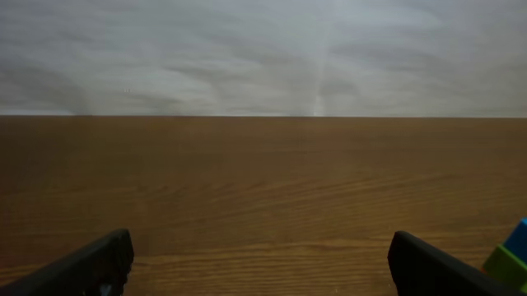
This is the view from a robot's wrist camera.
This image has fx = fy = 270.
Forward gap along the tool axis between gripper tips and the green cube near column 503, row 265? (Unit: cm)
9.9 cm.
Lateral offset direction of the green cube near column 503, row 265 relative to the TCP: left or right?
Right.
